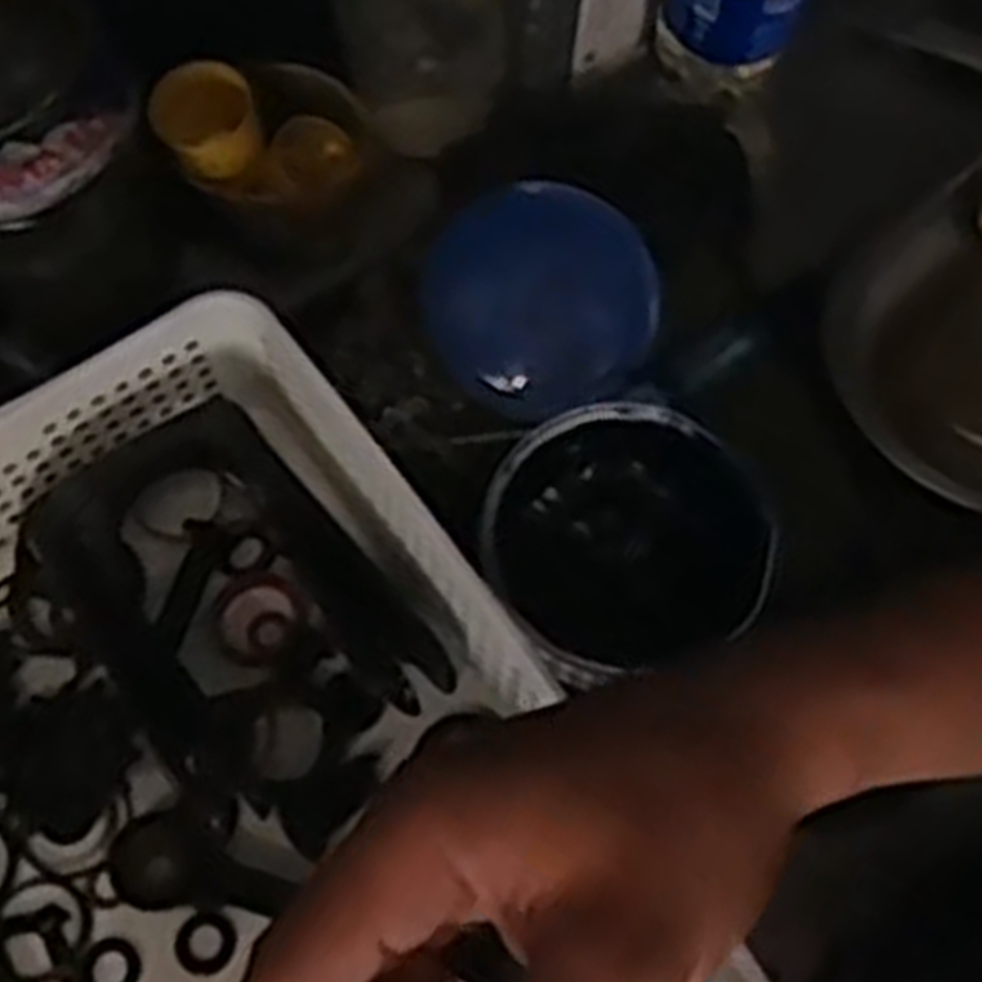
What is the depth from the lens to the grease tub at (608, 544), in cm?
56.7
